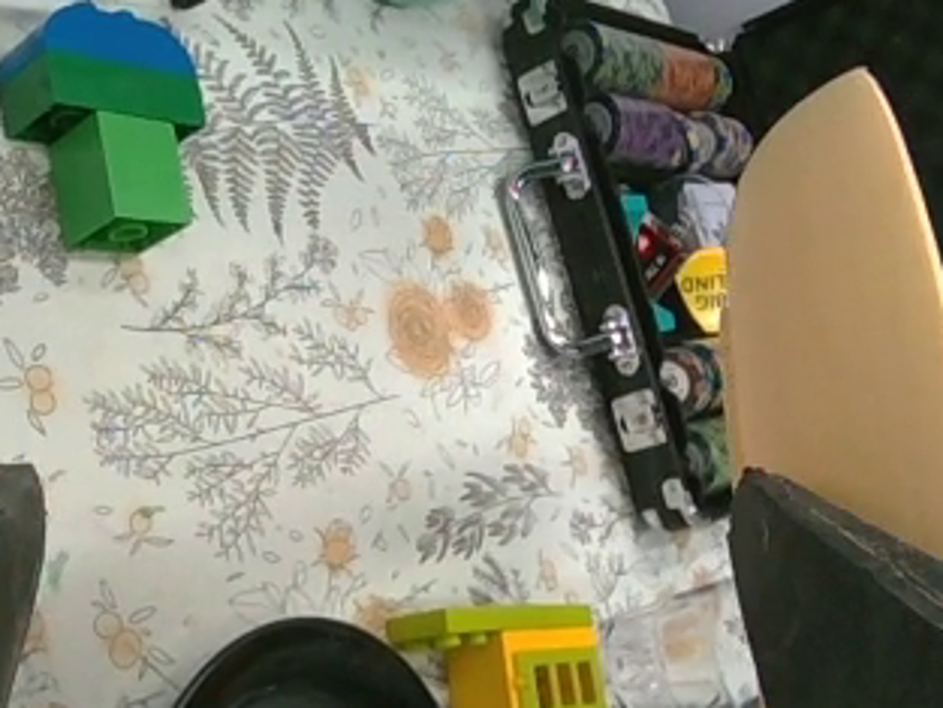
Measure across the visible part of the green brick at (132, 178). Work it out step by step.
Physical span ~ 4.4 cm
Opposite edges: (54, 193), (182, 169)
Apparent span = sqrt((182 - 54)**2 + (193 - 169)**2) = 130 px
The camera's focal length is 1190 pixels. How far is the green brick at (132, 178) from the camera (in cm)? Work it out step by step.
Distance = focal length * physical span / apparent span = 1190 * 4.4 / 130 = 40.3 cm
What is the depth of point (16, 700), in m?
0.35
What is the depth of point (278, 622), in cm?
40.2
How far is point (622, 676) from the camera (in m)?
0.54
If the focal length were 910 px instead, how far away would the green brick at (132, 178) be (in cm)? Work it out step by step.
Distance = focal length * physical span / apparent span = 910 * 4.4 / 130 = 30.8 cm
